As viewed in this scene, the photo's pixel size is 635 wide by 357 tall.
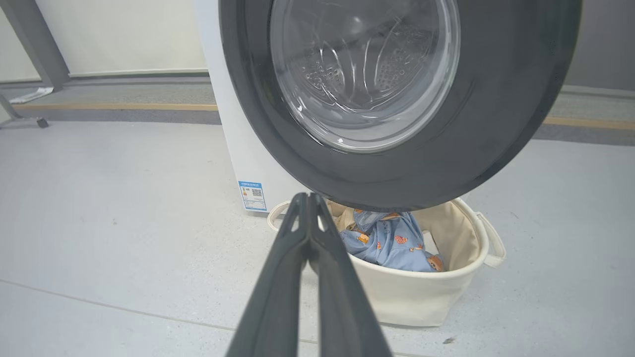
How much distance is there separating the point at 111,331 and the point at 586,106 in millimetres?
1975

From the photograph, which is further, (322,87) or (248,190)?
(248,190)

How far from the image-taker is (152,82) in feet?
5.25

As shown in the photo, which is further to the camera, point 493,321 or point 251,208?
point 251,208

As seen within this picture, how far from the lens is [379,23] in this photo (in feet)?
1.39

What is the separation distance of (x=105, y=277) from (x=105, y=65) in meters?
1.65

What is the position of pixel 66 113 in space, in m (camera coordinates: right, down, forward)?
(-1.526, -0.356, 1.412)

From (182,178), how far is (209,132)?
1.354 ft

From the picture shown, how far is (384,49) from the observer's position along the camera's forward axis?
44.9cm

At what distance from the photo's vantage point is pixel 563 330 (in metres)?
0.49

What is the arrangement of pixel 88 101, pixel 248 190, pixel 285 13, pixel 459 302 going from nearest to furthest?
pixel 285 13
pixel 459 302
pixel 248 190
pixel 88 101

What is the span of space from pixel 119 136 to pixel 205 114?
18.09 inches

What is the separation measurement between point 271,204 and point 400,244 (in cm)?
41.5

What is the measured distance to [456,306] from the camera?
1.793ft

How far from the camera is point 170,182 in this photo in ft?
3.14

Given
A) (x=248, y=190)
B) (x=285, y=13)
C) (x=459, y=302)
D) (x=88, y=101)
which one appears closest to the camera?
(x=285, y=13)

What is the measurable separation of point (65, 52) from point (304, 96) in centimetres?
211.0

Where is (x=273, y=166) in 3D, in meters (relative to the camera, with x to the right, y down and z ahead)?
(-0.113, -0.013, 0.636)

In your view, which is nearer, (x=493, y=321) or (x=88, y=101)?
(x=493, y=321)

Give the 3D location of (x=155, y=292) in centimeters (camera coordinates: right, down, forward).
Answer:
(-40.4, 30.1, 59.4)

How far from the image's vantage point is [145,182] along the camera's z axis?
3.125 feet

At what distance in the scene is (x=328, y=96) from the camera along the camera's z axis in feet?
1.71

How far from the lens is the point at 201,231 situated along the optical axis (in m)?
0.75
